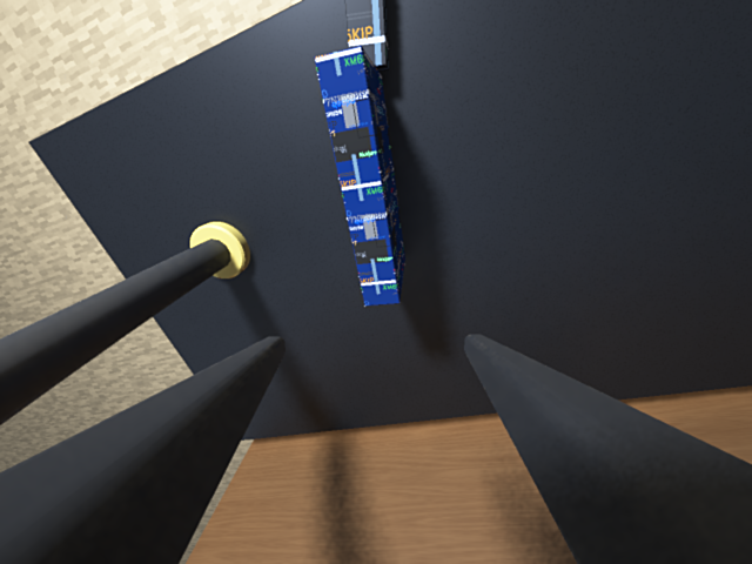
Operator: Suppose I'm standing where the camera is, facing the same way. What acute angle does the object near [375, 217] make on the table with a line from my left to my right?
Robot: 81 deg.
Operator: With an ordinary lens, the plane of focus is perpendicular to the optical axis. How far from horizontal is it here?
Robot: 27 deg.
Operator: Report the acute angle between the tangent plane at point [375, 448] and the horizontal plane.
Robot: 90 deg.
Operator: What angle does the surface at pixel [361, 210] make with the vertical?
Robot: 90 deg.
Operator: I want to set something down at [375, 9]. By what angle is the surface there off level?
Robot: 0 deg.
